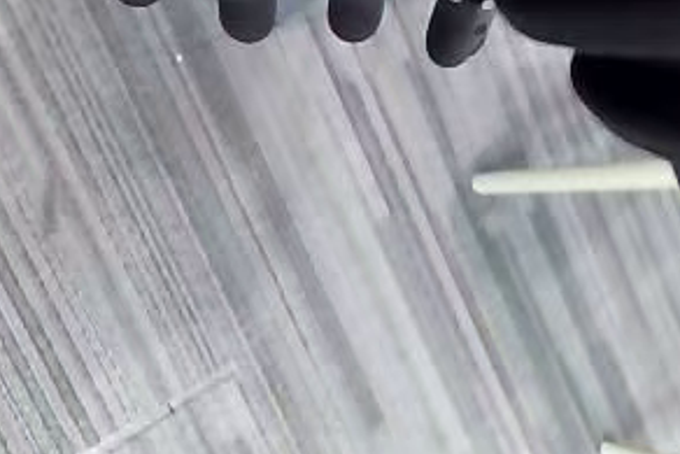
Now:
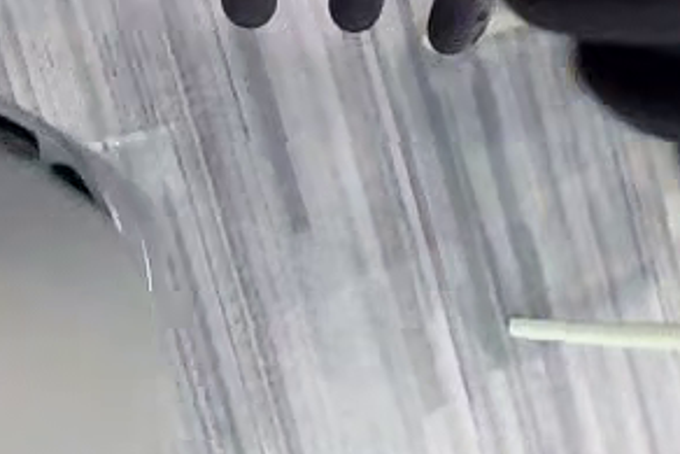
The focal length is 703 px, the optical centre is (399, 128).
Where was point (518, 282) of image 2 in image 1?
[604, 404]
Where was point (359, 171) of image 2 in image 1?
[427, 344]
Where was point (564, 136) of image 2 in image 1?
[633, 234]
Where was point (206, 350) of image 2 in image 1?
out of view
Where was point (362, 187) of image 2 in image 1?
[432, 360]
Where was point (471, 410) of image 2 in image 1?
out of view
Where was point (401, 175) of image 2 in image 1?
[470, 335]
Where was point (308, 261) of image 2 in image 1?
out of view
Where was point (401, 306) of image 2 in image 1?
out of view
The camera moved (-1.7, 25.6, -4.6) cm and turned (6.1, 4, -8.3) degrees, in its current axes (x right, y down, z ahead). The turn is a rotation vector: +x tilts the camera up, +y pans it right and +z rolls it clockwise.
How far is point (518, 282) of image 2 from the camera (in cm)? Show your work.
In image 1: (604, 404)
Lens distortion: small
Without the rotation = (604, 404) rotated by (-6.1, -4, 8.3) degrees = (512, 514)
Parallax in y = 514 - 282 = 232 px
Pixels from centre = 514 - 128 = 386 px
Depth = (focal length × move down - pixels from centre × move ahead) / parallax = (703 × 25.6 - 386 × (-4.6)) / 232 = (17996.8 - (-1775.6)) / 232 = 19772.4 / 232 = 85.2 cm
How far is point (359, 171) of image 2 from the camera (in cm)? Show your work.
In image 1: (427, 344)
Lens distortion: small
Without the rotation = (427, 344) rotated by (-6.1, -4, 8.3) degrees = (340, 427)
Parallax in y = 427 - 171 = 256 px
Pixels from centre = 427 - 128 = 299 px
Depth = (focal length × move down - pixels from centre × move ahead) / parallax = (703 × 25.6 - 299 × (-4.6)) / 256 = (17996.8 - (-1375.4)) / 256 = 19372.2 / 256 = 75.7 cm
